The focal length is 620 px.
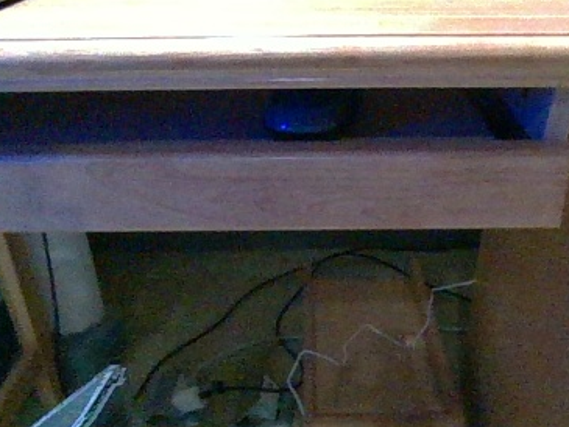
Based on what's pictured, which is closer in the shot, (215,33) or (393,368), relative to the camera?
(215,33)

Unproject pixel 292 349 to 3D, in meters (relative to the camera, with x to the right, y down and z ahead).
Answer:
(0.018, 0.300, 1.351)

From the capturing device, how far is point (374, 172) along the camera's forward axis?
34.2cm

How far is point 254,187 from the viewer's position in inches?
13.83

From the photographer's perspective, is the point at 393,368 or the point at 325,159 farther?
the point at 393,368

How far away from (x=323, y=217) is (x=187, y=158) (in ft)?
0.270

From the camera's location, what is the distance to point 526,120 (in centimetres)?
35.2

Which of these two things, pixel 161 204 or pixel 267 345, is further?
pixel 267 345

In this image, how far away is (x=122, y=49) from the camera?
1.042ft

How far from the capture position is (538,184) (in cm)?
33.8

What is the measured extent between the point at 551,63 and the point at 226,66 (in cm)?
16.2

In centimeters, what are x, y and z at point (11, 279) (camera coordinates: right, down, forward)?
(-49.8, 12.3, 116.3)

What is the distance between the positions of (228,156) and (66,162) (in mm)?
90

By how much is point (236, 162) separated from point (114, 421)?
0.258m

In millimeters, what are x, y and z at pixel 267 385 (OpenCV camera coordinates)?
(-34, 352, 1254)

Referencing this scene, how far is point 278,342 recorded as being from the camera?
1381mm

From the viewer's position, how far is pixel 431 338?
1223 mm

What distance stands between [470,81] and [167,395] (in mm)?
1086

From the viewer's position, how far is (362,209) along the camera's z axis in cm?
35.3

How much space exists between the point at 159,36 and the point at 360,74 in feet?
0.340

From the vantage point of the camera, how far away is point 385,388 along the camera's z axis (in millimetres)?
1120
